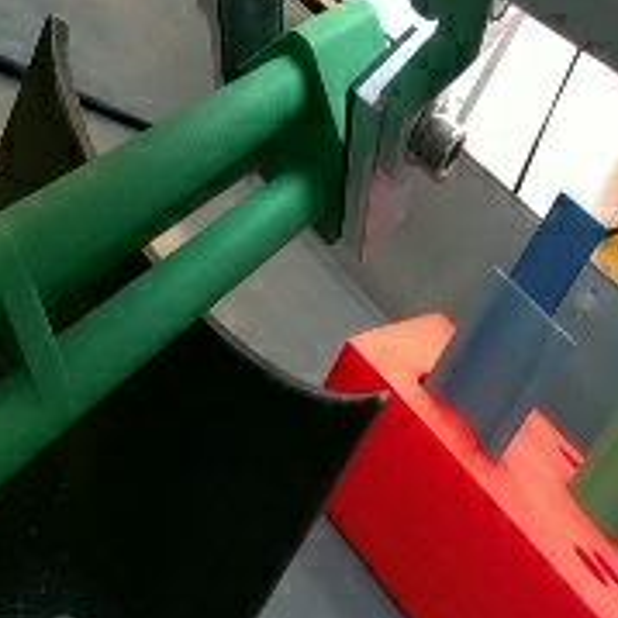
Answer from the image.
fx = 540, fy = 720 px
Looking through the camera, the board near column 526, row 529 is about 7.9 inches away.
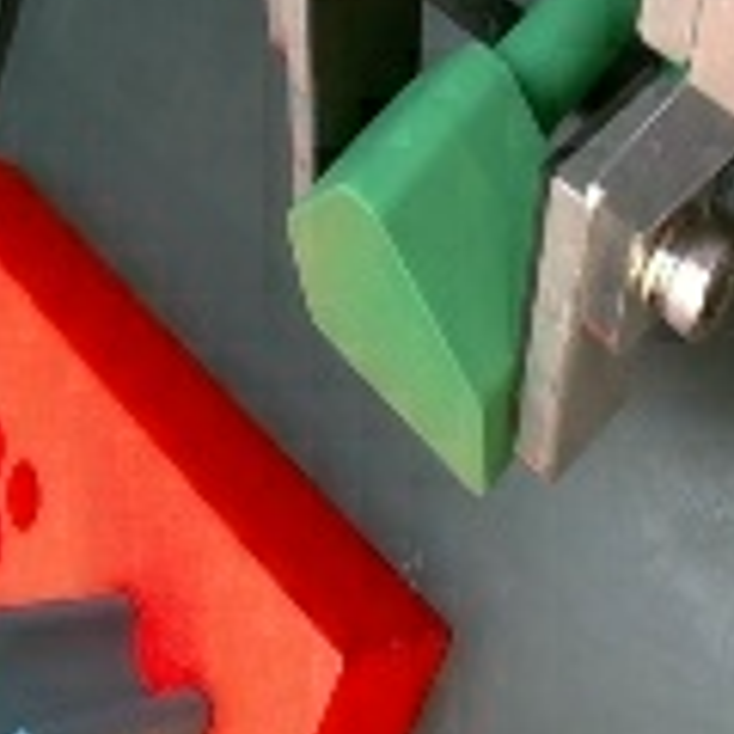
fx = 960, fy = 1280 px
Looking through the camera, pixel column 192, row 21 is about 12.6 inches away.
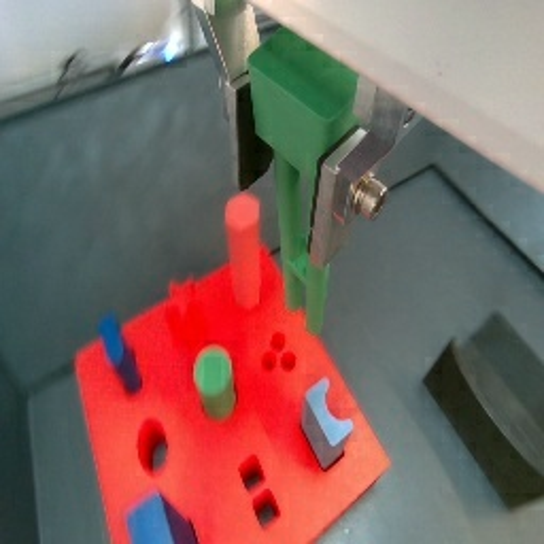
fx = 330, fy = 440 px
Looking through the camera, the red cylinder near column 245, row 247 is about 12.3 inches away.
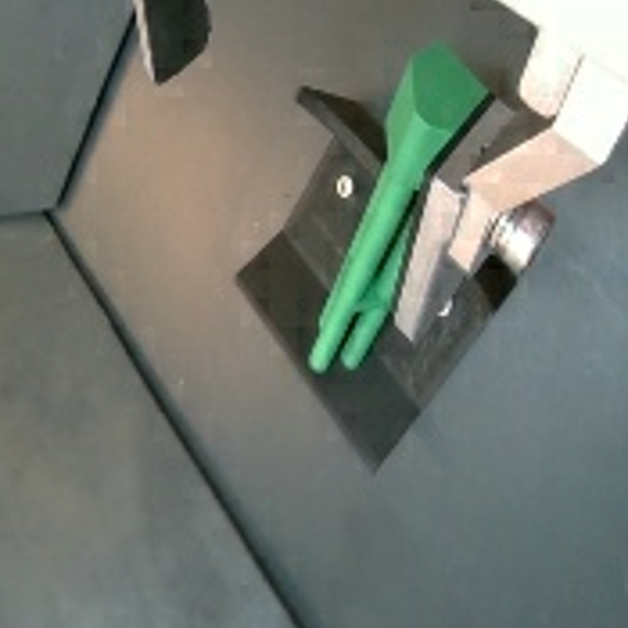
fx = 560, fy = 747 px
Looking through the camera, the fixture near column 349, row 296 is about 11.1 inches away.
